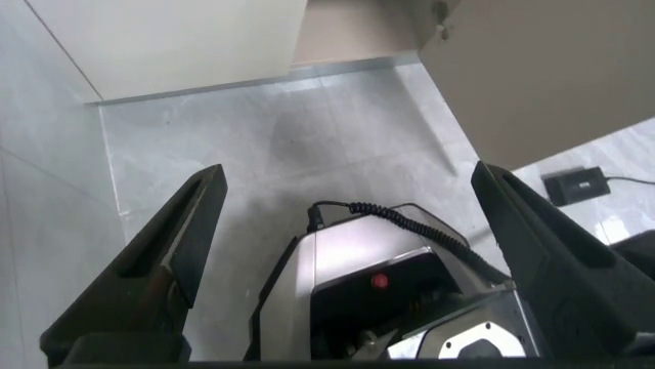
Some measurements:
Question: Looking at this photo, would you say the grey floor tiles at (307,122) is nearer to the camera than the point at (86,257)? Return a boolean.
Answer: false

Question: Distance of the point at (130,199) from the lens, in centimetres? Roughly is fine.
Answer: Depth: 70 cm.

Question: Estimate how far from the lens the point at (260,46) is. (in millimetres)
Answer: The point at (260,46) sits about 628 mm away.

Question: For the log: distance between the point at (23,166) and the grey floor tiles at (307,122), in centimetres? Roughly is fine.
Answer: Close to 58 cm.

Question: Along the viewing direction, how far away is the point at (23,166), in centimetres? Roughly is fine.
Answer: Looks like 42 cm.

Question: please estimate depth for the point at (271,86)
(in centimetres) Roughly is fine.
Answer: Its depth is about 86 cm.

